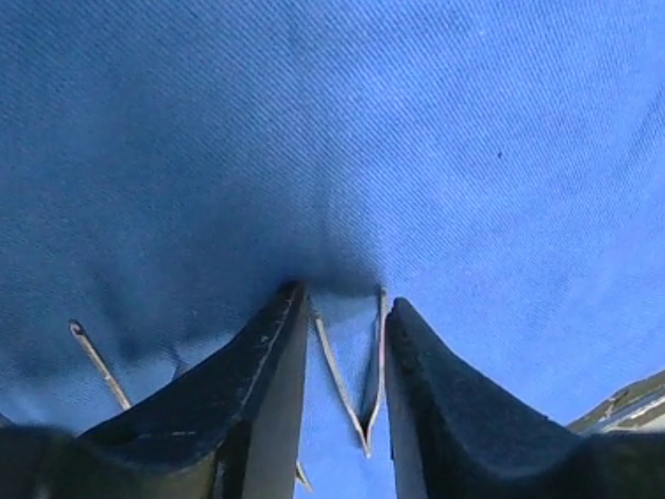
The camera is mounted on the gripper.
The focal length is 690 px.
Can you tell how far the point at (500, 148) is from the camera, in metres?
0.134 metres
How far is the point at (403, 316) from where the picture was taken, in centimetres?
12.1 centimetres
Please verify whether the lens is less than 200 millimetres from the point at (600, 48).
yes
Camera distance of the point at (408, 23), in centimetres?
10.0 centimetres
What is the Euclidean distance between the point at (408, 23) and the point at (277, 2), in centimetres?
2.2 centimetres
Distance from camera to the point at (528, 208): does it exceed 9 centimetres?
yes
